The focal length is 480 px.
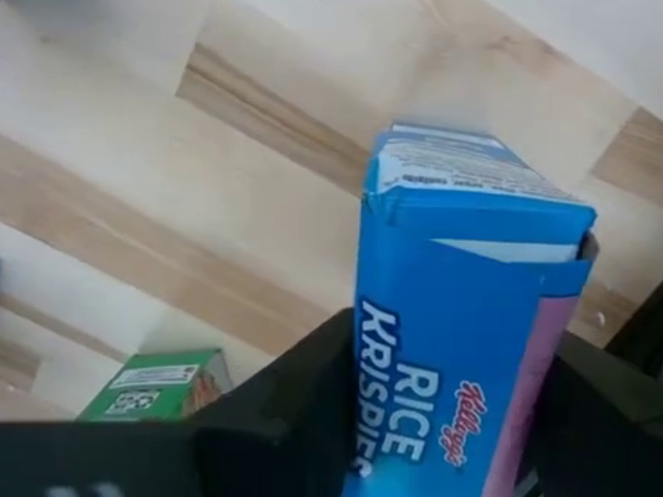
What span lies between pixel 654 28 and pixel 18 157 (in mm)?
251

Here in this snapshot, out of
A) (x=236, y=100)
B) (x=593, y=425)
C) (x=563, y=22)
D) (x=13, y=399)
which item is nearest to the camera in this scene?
(x=593, y=425)

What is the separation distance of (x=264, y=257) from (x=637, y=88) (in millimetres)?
160

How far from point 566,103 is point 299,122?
0.101m

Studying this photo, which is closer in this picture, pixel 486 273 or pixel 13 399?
pixel 486 273

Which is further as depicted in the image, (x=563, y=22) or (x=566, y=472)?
(x=563, y=22)

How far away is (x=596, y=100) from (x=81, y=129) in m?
0.200

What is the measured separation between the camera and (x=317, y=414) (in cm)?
6.9

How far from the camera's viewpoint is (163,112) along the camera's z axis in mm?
194

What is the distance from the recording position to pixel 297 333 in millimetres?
222

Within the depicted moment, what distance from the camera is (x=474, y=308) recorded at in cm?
7.1

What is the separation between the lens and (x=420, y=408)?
7.8 centimetres

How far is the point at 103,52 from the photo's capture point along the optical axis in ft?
0.621

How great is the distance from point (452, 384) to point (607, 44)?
0.146 metres

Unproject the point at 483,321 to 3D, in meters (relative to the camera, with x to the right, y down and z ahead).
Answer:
(0.024, 0.011, 0.071)

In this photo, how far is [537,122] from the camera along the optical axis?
17.0cm

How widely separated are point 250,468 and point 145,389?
0.186 meters

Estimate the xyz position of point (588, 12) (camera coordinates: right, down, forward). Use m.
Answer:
(0.089, -0.082, 0.154)

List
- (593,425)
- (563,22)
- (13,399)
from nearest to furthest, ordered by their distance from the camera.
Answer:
(593,425)
(563,22)
(13,399)

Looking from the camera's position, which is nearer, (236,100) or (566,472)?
(566,472)

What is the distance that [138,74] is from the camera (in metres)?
0.190

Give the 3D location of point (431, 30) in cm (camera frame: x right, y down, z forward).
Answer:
(3.6, -7.8, 16.6)

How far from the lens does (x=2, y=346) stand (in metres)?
0.251
